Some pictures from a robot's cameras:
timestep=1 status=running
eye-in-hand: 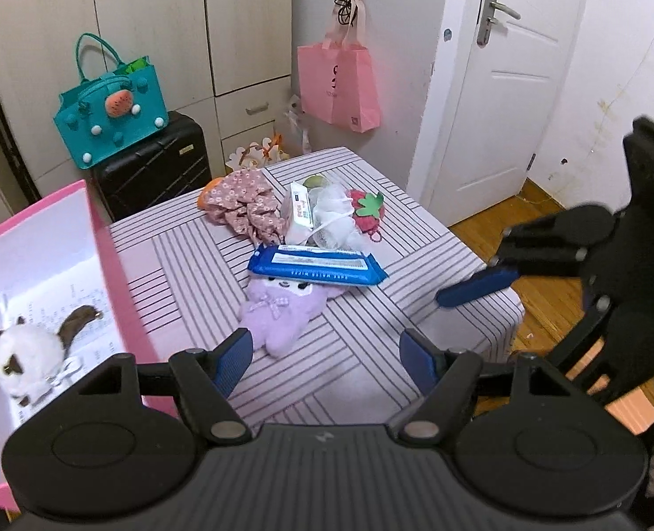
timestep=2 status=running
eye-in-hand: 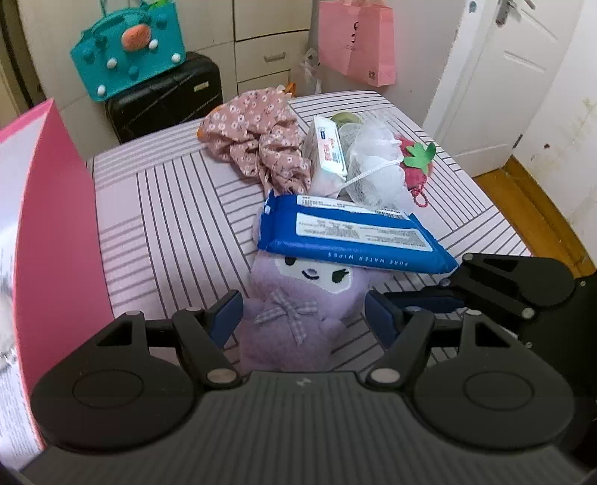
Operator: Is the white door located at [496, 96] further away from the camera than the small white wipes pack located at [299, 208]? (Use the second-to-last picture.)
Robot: yes
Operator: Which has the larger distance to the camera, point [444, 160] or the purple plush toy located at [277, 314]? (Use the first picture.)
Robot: point [444, 160]
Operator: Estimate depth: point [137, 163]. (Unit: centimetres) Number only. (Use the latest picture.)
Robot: 25.4
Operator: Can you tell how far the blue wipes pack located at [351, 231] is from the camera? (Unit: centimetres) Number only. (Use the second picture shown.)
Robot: 17.2
